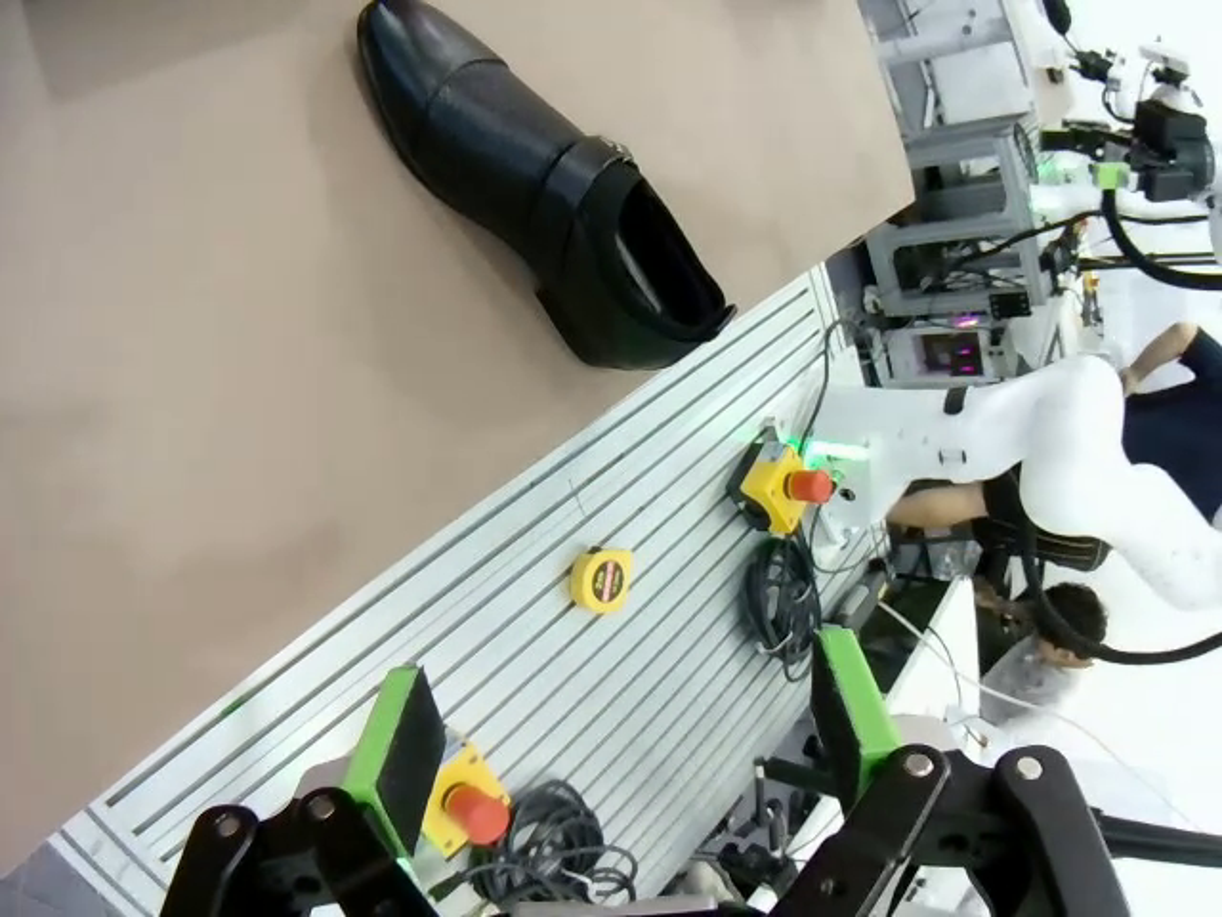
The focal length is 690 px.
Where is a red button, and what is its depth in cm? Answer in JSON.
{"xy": [820, 488], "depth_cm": 73.6}
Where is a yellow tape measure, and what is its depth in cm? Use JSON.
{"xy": [602, 575], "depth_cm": 63.7}
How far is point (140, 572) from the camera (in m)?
0.267
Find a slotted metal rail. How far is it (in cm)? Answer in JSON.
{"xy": [650, 518], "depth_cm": 70.2}
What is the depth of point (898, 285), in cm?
253.0
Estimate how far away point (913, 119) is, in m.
2.937
